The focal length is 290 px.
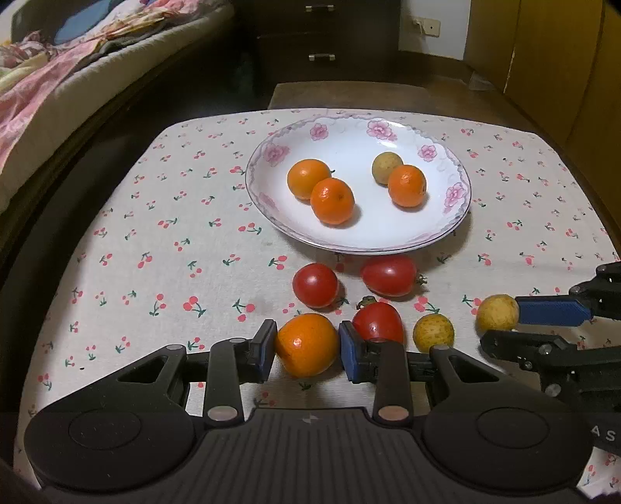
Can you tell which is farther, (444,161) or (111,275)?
(444,161)

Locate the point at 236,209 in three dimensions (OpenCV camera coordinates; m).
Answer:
(-0.064, -0.045, 0.246)

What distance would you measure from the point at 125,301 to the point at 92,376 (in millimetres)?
66

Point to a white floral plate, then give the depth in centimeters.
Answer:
[446, 229], 17.7 centimeters

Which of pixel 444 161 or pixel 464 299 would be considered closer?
pixel 464 299

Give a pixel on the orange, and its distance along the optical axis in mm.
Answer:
(307, 345), 133 mm

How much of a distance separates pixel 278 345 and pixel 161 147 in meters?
0.327

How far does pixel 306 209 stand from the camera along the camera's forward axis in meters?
0.230

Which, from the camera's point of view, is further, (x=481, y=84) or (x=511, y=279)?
(x=481, y=84)

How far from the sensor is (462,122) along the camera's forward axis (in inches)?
12.64

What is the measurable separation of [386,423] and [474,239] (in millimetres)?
205

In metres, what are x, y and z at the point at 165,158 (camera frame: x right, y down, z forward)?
(-0.177, -0.125, 0.308)

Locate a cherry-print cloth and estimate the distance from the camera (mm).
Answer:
(155, 240), 227 mm

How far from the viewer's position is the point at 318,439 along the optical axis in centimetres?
5.3

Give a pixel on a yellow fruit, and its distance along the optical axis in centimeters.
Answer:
(498, 312), 14.1 centimeters

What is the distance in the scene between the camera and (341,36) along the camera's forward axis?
78.0cm

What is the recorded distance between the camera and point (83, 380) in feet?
0.501

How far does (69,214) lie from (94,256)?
74 mm

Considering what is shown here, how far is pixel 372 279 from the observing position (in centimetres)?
18.0

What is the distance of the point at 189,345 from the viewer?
0.572 feet

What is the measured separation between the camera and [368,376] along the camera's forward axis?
0.342ft
